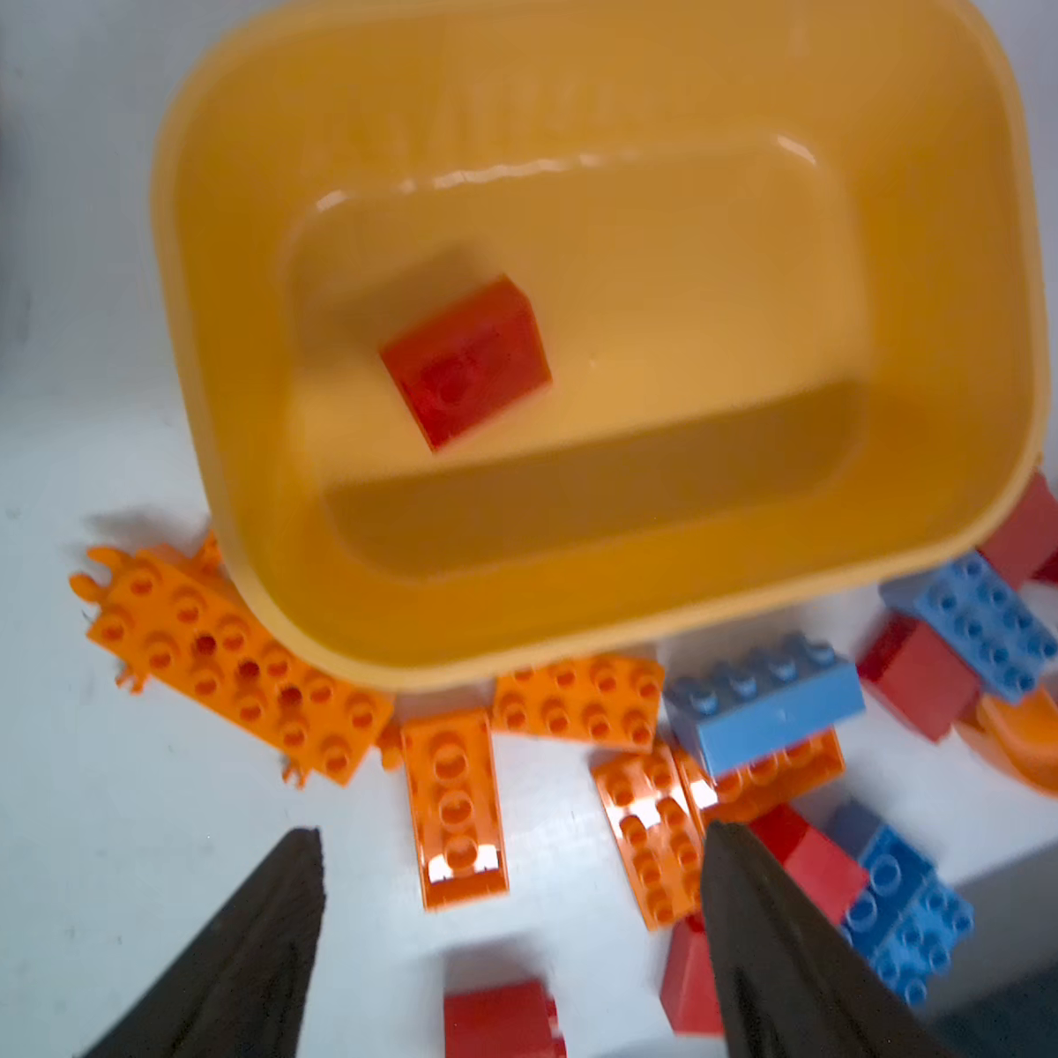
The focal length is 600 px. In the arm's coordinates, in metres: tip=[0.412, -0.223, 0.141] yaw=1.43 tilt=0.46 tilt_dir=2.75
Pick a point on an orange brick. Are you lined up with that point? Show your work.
Orange brick: at (445, 755)
Going straight down, the gripper lands at: (472, 657)
Gap right in the picture: about -0.011 m
Gap up in the picture: about -0.032 m
Picture right, in the arm's axes = (cos(yaw), sin(yaw)) = (cos(1.43), sin(1.43)) = (0.140, 0.990)
Picture up, in the arm's axes = (-sin(yaw), cos(yaw)) = (-0.990, 0.140)
Move = gap right * picture right + gap up * picture up = -0.011 * (0.140, 0.990) + (-0.032) * (-0.990, 0.140) = (0.030, -0.015) m
Goal = tip + move = (0.412, -0.223) + (0.030, -0.015) = (0.442, -0.238) m
Distance to move = sqrt(0.030^2 + (-0.015)^2) = 0.034 m
Lined up (within 0.02 m)? 0.034 >= 0.02, so no
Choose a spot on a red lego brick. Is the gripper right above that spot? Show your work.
Red lego brick: at (469, 361)
Going straight down, the gripper lands at: (472, 657)
Gap right in the picture: about -0.003 m
Gap up in the picture: about 0.097 m
Picture right, in the arm's axes = (cos(yaw), sin(yaw)) = (cos(1.43), sin(1.43)) = (0.140, 0.990)
Picture up, in the arm's axes = (-sin(yaw), cos(yaw)) = (-0.990, 0.140)
Move = gap right * picture right + gap up * picture up = -0.003 * (0.140, 0.990) + 0.097 * (-0.990, 0.140) = (-0.096, 0.011) m
Goal = tip + move = (0.412, -0.223) + (-0.096, 0.011) = (0.316, -0.212) m
Distance to move = sqrt((-0.096)^2 + 0.011^2) = 0.097 m
Lined up (within 0.02 m)? 0.097 >= 0.02, so no
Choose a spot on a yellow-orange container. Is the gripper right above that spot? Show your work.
Yellow-orange container: at (739, 182)
Going straight down, the gripper lands at: (472, 657)
Gap right in the picture: about 0.101 m
Gap up in the picture: about 0.168 m
Picture right, in the arm's axes = (cos(yaw), sin(yaw)) = (cos(1.43), sin(1.43)) = (0.140, 0.990)
Picture up, in the arm's axes = (-sin(yaw), cos(yaw)) = (-0.990, 0.140)
Move = gap right * picture right + gap up * picture up = 0.101 * (0.140, 0.990) + 0.168 * (-0.990, 0.140) = (-0.152, 0.124) m
Goal = tip + move = (0.412, -0.223) + (-0.152, 0.124) = (0.260, -0.099) m
Distance to move = sqrt((-0.152)^2 + 0.124^2) = 0.196 m
Lined up (within 0.02 m)? 0.196 >= 0.02, so no
